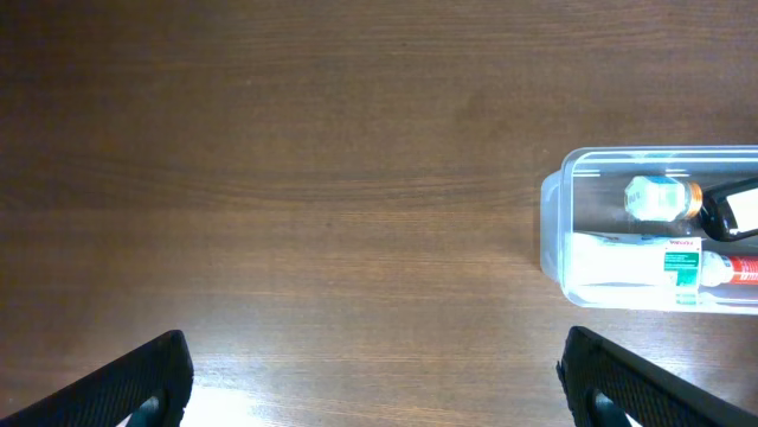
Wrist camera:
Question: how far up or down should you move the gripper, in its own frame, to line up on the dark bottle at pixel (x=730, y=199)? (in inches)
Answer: Go 3.0 in down.

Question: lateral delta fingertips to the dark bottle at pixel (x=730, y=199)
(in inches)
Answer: 13.1 in right, approximately.

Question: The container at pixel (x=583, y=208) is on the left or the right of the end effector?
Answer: Confirmed: right.

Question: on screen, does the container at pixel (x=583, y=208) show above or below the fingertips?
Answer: In the 2D image, the container at pixel (x=583, y=208) is above the fingertips.

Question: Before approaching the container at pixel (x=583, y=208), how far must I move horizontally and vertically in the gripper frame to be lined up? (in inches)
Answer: You'd move 8.6 in right and 4.1 in down.

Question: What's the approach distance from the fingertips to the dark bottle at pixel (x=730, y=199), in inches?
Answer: About 10.3 in.

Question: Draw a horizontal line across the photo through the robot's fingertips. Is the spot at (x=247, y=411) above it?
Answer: No.

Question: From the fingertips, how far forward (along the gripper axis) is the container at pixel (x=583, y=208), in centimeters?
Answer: Looks like 30.3 cm.

